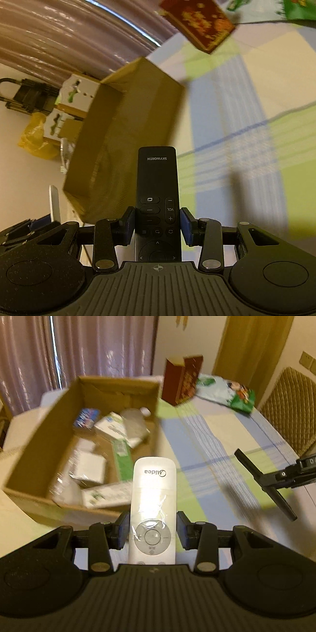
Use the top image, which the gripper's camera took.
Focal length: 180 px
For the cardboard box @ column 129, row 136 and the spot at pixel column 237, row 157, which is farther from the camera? Seen from the camera, of the cardboard box @ column 129, row 136 and the spot at pixel column 237, row 157 the further one is the cardboard box @ column 129, row 136.
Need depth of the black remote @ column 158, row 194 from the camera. In camera coordinates, the black remote @ column 158, row 194 has a depth of 14.4 centimetres.
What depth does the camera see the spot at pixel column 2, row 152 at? The camera sees the spot at pixel column 2, row 152 at a depth of 117.8 centimetres.
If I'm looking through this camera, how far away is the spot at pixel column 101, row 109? From the look of it, the spot at pixel column 101, row 109 is 49.0 centimetres from the camera.
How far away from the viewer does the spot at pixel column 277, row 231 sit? The z-distance from the camera to the spot at pixel column 277, row 231 is 17.7 centimetres.
